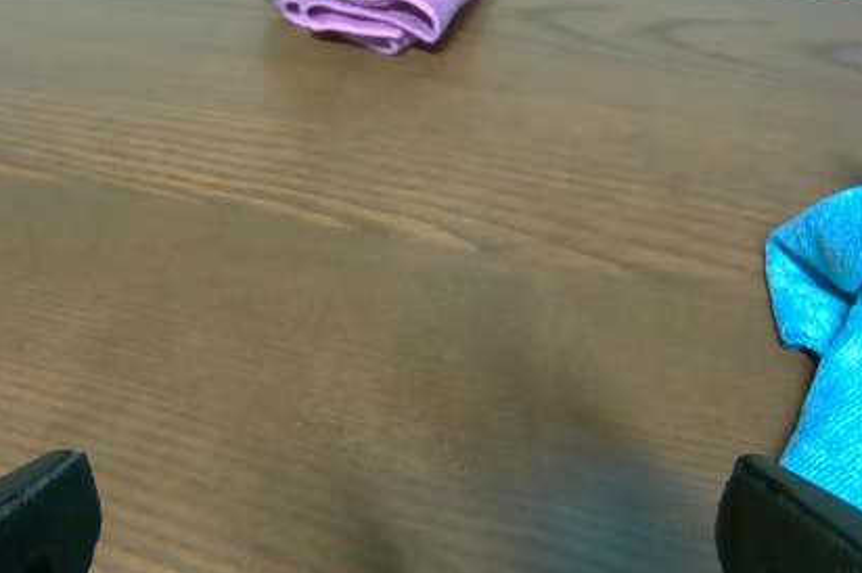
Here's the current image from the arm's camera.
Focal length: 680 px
Prompt: Does the purple cloth at pixel (386,19) lie to the left of the claw here? True or false?
Response: true

Prompt: Does a forward translation of 20 centimeters leave the gripper's fingertips short of the point level with the purple cloth at pixel (386,19)? True or false?
Response: true

